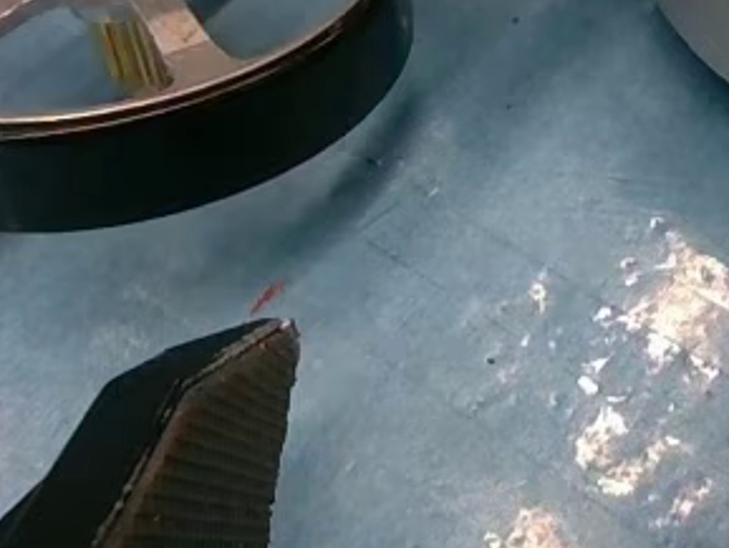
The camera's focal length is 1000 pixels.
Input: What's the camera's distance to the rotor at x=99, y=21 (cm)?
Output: 14.9 centimetres
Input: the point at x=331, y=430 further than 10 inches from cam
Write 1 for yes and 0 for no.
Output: 0
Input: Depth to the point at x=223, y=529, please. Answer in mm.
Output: 87 millimetres
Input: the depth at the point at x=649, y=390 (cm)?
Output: 13.6 centimetres
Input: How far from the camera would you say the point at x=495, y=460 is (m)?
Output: 0.133 metres
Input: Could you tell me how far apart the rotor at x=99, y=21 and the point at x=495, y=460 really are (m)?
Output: 0.084 metres
